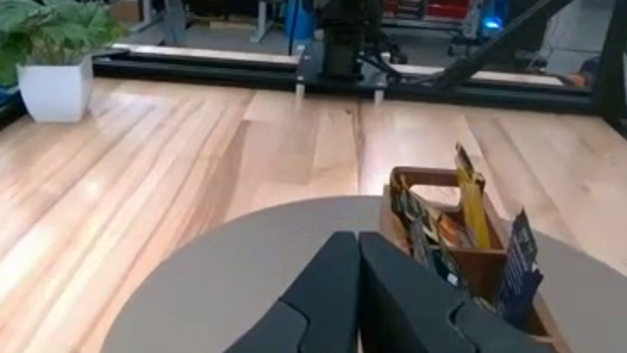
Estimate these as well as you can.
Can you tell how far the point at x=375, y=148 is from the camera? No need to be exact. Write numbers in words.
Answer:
Twenty-four inches.
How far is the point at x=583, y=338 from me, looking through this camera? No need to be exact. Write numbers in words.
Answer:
Fourteen inches.
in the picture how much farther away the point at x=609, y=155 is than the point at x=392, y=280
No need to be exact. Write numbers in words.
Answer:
Twenty-one inches.
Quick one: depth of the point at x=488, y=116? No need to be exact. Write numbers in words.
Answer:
Twenty-eight inches.
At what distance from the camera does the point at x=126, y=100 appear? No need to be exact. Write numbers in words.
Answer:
Twenty-seven inches.
